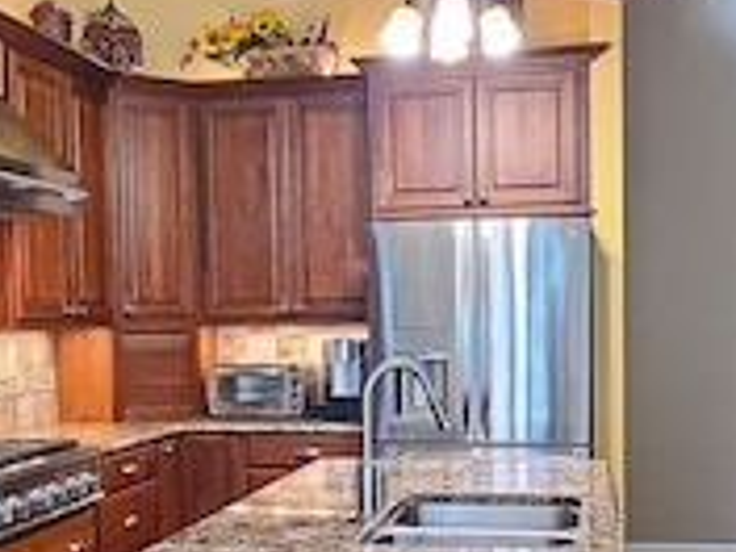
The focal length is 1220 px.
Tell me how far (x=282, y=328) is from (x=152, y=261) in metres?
0.68

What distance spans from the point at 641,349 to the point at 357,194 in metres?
2.10

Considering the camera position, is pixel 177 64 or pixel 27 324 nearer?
pixel 27 324

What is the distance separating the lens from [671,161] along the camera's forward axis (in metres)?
6.57

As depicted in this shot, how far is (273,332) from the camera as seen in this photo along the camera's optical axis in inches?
225

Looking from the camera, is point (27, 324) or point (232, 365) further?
point (232, 365)

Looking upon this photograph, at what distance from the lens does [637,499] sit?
6598 mm

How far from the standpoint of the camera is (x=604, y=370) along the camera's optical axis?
5043mm

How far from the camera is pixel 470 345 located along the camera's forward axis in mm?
4852

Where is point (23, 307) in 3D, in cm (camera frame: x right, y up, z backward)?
(-131, -13, -464)

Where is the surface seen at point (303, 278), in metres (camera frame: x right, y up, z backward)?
(-0.29, -0.02, -5.40)

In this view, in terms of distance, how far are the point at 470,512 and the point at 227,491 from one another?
232cm

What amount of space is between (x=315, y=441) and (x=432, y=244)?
93 centimetres

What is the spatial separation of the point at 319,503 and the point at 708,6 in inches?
181

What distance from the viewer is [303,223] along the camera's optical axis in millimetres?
5411

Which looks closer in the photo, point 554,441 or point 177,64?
point 554,441

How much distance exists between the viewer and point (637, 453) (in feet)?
21.6

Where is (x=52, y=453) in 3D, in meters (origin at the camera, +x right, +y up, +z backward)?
(-1.06, -0.61, -4.08)

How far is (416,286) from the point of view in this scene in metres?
4.92

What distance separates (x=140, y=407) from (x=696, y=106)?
10.8 ft

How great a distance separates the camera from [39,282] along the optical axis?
15.6 ft
